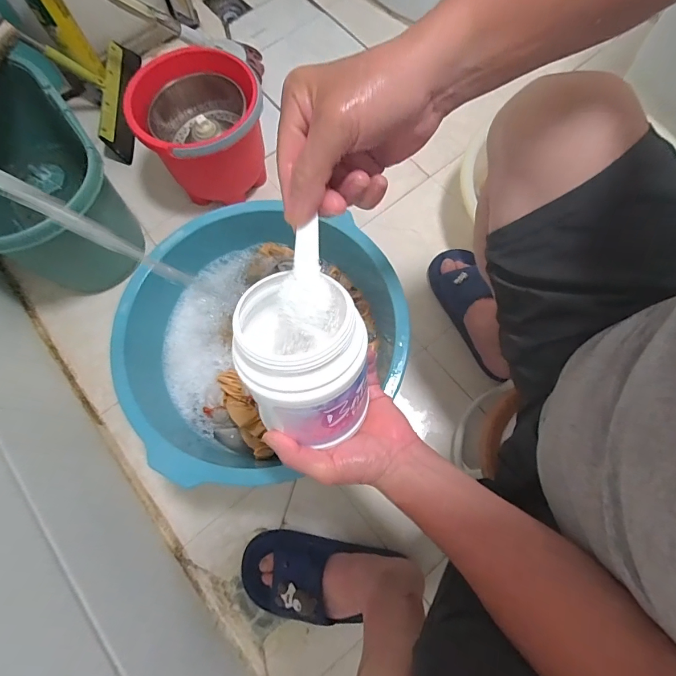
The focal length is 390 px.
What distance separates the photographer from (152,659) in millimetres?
474

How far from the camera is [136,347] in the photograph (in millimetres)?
632

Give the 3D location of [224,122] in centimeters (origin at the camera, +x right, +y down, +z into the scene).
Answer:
(-23.7, -45.2, 81.7)

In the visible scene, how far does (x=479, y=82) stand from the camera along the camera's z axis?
26.2 cm

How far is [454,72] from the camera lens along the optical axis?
0.812 ft

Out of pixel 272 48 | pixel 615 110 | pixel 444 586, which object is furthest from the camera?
pixel 272 48

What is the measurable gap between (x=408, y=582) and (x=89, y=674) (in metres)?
0.390

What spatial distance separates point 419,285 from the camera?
0.822m

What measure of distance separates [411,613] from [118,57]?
123.3cm

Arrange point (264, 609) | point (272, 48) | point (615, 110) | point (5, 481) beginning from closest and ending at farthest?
point (615, 110), point (5, 481), point (264, 609), point (272, 48)

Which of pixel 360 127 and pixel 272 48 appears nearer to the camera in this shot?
pixel 360 127

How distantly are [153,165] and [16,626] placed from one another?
79.5 cm

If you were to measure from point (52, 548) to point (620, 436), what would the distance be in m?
0.598

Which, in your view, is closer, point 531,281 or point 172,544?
point 531,281

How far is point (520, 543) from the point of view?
31.8 cm

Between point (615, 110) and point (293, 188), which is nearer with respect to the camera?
point (293, 188)

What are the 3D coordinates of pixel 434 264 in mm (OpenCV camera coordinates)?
(202, -154, 815)

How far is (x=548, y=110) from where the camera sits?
344 millimetres

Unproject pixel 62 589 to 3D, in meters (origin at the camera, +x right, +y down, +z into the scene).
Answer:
(-0.313, 0.286, 0.444)

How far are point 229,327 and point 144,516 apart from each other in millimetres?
356

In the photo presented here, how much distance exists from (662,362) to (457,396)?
0.506 meters

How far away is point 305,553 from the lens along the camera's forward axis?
0.623 m

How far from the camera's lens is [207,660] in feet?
1.875
